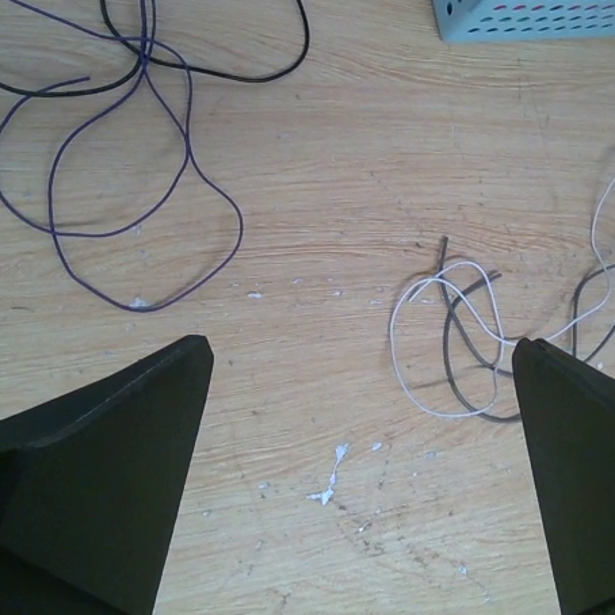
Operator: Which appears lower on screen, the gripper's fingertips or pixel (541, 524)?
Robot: pixel (541, 524)
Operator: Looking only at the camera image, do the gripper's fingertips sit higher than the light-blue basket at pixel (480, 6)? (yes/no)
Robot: no
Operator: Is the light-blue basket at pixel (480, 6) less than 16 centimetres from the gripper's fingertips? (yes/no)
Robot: no
